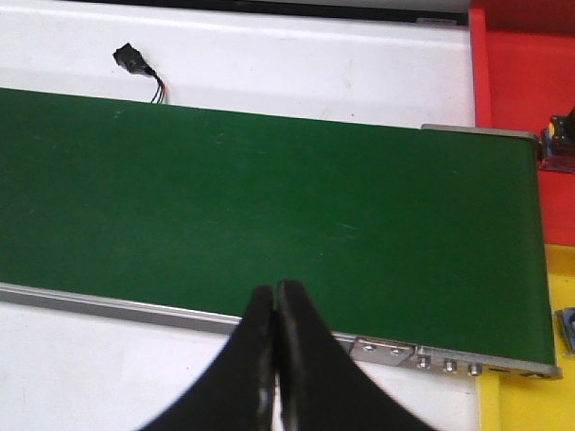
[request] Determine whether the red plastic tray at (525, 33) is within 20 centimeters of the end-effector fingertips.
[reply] no
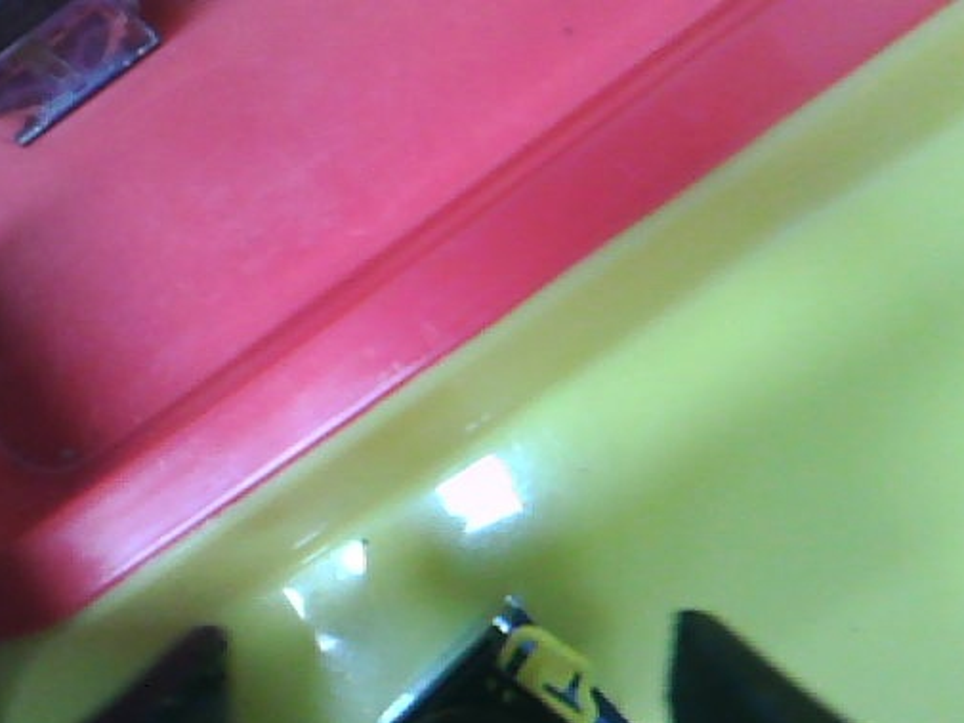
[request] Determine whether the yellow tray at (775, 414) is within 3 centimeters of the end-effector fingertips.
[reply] no
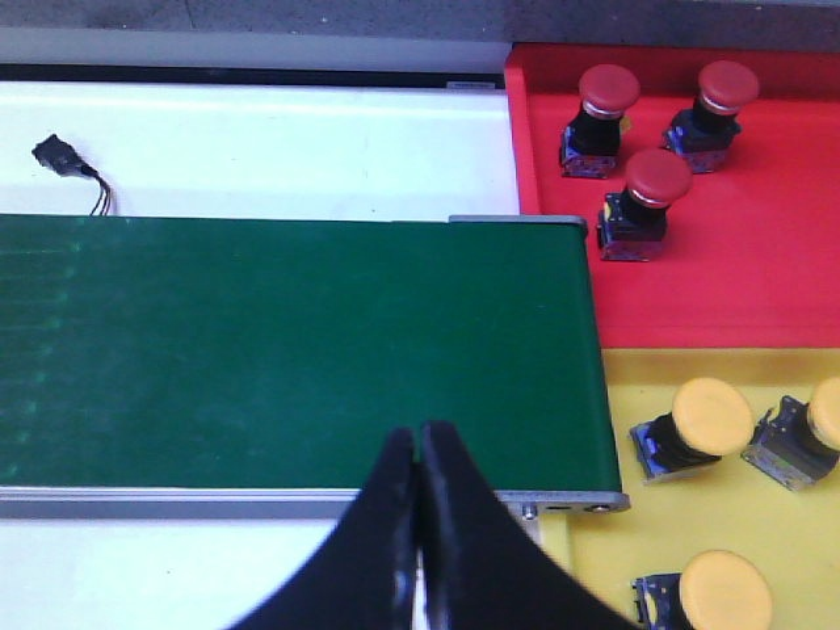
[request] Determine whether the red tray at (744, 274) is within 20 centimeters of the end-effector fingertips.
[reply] no
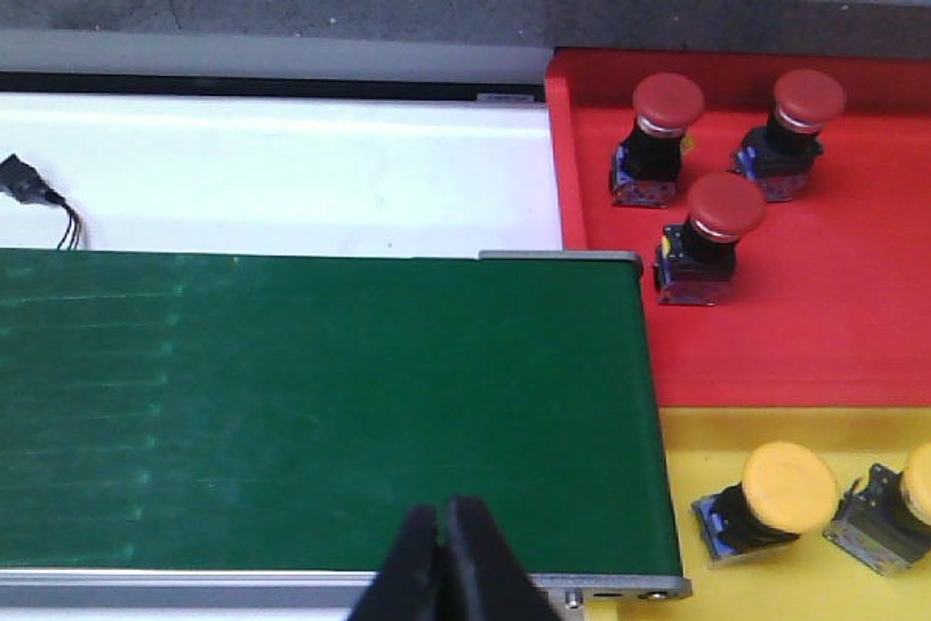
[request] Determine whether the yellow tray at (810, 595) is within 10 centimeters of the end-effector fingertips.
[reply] no
